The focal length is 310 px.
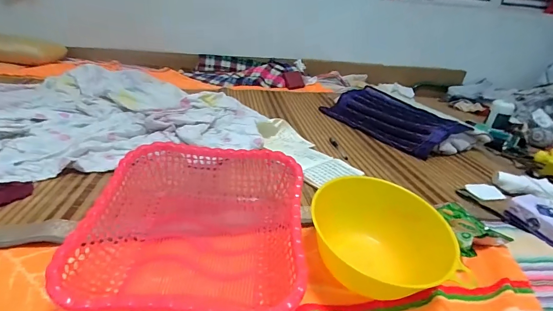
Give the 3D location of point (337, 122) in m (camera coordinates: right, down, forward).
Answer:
(0.212, -0.116, 1.085)

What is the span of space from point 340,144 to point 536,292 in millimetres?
553

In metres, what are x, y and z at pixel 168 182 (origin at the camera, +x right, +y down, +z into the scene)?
(-0.201, 0.050, 0.577)

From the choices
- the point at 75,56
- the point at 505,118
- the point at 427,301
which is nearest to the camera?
the point at 427,301

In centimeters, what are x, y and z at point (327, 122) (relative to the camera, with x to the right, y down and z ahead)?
(17.7, -11.6, 108.4)

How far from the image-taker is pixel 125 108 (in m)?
0.928

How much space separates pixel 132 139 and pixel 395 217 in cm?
65.9

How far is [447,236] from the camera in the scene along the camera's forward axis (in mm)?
426

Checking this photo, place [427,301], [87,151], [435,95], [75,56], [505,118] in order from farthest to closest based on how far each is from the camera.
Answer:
[435,95] > [75,56] > [505,118] > [87,151] > [427,301]

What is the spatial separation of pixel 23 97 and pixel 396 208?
1.064 metres

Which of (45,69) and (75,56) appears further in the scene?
(75,56)

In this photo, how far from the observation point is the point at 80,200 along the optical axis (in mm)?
590

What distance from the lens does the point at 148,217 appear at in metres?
0.540

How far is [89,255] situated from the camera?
42.3cm

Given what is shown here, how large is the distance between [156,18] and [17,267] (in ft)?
5.155

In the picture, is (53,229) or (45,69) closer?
(53,229)

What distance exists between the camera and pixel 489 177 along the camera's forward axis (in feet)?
2.609

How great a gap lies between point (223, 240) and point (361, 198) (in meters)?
0.240

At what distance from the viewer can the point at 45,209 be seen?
56.4 centimetres

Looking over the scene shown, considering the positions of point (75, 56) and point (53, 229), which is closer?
point (53, 229)

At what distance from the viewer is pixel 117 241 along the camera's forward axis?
0.473 m

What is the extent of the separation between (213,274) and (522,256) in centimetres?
53.7

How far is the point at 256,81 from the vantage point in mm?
1440
